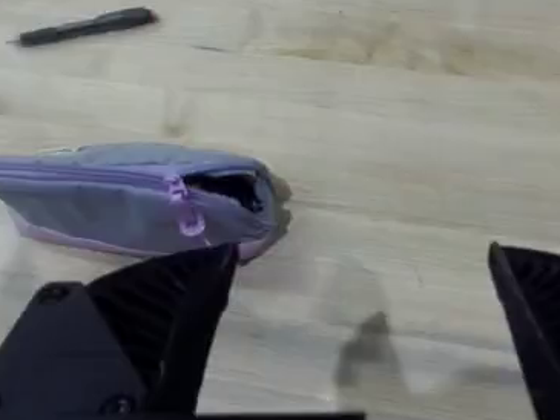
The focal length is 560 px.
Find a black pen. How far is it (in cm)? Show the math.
Location: (128, 19)
Edge pixels: (12, 41), (154, 13)
Apparent span = sqrt((154 - 12)^2 + (41 - 13)^2) = 145 px
Real span ≈ 14.3 cm
Depth = focal length * real span / apparent span = 560 * 14.3 / 145 = 55.2 cm
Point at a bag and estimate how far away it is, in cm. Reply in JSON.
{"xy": [144, 200], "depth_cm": 38.6}
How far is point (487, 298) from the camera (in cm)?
43.5
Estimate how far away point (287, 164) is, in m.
0.479
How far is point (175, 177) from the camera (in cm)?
37.7
